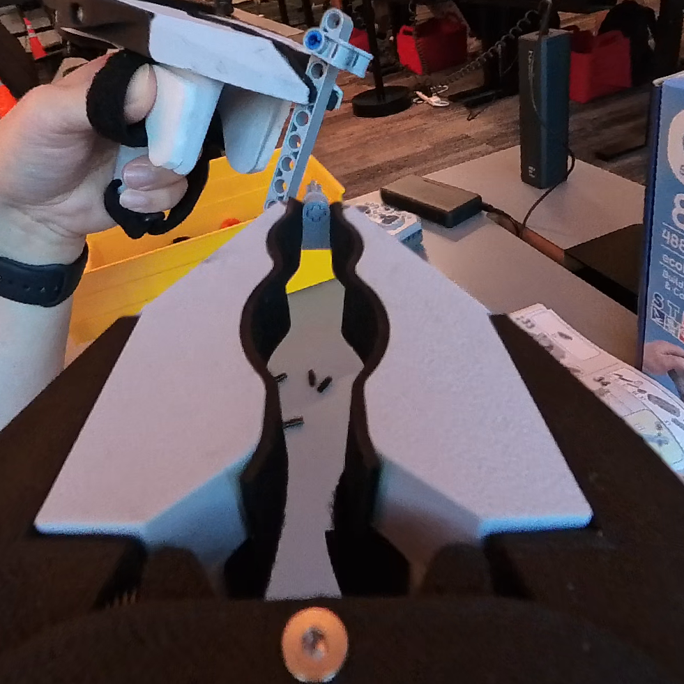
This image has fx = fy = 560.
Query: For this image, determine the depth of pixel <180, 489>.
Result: About 0.071 m
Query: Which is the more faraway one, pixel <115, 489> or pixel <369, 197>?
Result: Pixel <369, 197>
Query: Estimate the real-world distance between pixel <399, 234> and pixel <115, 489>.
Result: About 0.552 m
